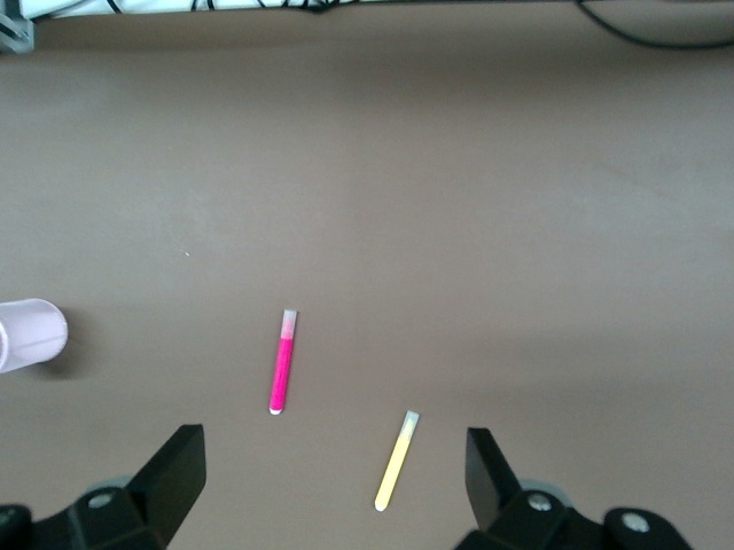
the spot at pixel (429, 429) depth estimate: 56.5 centimetres
estimated 3D distance, the spot at pixel (665, 180) to the spot at pixel (233, 378): 60.5 centimetres
point-to-point distance the spot at pixel (614, 241)–the spot at pixel (130, 253): 61.6 centimetres
the spot at pixel (328, 215) observed depth: 56.1 centimetres
viewer distance to the spot at pixel (236, 399): 56.7 centimetres
